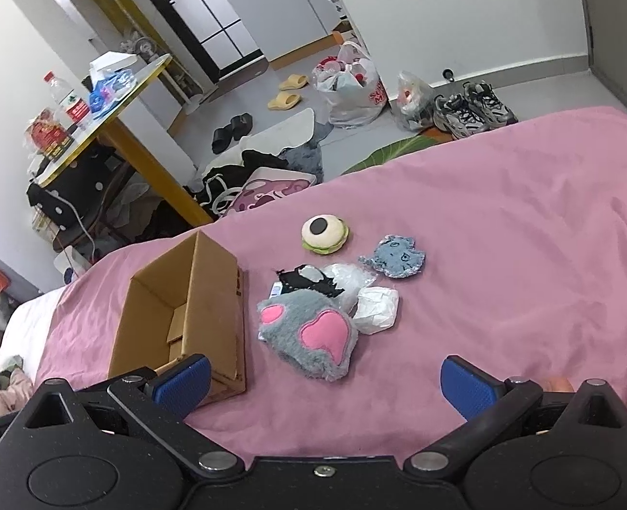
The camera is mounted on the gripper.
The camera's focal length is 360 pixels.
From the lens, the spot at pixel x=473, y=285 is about 32 centimeters away.
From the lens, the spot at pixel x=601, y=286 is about 24 centimeters away.
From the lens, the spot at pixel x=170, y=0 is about 225 centimeters away.
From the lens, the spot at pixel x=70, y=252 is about 121 centimeters away.
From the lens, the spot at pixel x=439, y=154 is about 44 centimeters away.
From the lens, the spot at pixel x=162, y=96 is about 251 centimeters away.
